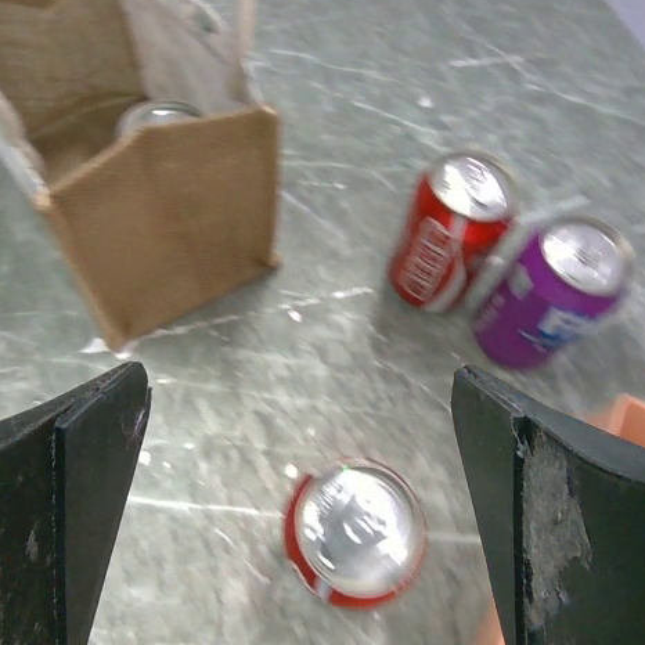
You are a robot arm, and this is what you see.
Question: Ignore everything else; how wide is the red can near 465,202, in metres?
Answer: About 0.056 metres

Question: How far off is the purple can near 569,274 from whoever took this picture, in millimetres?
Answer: About 304 millimetres

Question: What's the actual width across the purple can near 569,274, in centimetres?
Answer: About 6.0 centimetres

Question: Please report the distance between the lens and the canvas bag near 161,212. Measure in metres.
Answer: About 0.321 metres

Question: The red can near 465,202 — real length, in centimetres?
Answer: About 11.8 centimetres

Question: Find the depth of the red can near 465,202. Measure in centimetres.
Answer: About 31.8 centimetres

